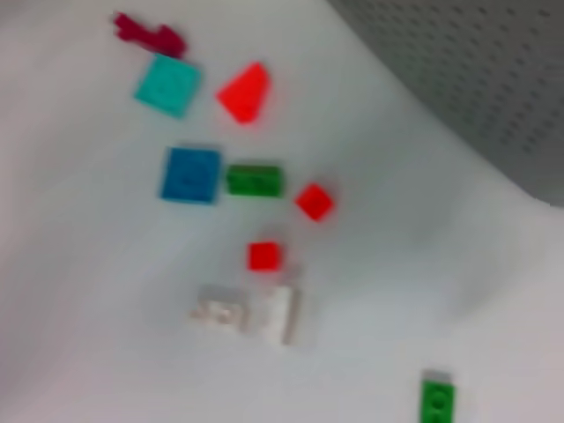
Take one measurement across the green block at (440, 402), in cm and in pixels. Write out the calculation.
Real size: about 1.5 cm
Edge pixels: (422, 401), (453, 403)
Apparent size = sqrt((453 - 422)^2 + (403 - 401)^2) = 31 px
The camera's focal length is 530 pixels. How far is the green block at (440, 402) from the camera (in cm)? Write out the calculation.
Distance = focal length * real size / apparent size = 530 * 1.5 / 31 = 25.6 cm
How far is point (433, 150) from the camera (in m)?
0.297
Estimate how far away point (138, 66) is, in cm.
34.7
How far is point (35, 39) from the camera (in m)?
0.369
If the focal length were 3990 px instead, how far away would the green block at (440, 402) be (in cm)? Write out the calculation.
Distance = focal length * real size / apparent size = 3990 * 1.5 / 31 = 193.1 cm
